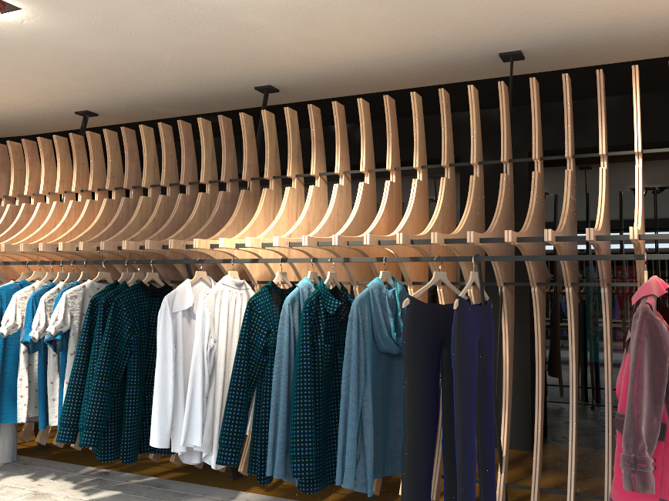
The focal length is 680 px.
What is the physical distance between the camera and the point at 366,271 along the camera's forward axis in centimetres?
440

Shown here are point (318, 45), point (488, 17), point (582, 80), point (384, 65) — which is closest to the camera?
point (488, 17)

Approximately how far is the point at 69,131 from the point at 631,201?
554 centimetres

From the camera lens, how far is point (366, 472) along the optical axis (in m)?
3.39

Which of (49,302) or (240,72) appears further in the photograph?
(240,72)

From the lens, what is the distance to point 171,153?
522 centimetres

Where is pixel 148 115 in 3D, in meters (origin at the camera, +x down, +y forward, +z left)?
(-1.18, 5.94, 1.62)

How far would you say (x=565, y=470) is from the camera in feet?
16.5

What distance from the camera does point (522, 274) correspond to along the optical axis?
18.9 feet

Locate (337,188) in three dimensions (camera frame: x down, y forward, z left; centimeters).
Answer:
(-41, 446, -2)

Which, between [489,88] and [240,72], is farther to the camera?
[489,88]

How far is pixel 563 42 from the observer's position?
4059 millimetres

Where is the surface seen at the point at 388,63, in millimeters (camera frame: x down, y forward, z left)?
(-1246, 4497, -356)

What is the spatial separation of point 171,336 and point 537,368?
6.77ft

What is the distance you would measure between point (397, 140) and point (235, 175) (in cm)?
129

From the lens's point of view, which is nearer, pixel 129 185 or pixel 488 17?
pixel 488 17

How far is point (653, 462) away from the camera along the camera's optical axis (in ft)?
9.32

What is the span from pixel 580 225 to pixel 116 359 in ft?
13.1

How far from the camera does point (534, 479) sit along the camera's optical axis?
12.1 feet

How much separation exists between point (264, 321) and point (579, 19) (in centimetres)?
239

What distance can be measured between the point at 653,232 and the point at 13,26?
500 centimetres

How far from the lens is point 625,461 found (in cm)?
271

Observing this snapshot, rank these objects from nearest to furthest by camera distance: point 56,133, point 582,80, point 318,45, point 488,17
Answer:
point 488,17 → point 318,45 → point 582,80 → point 56,133
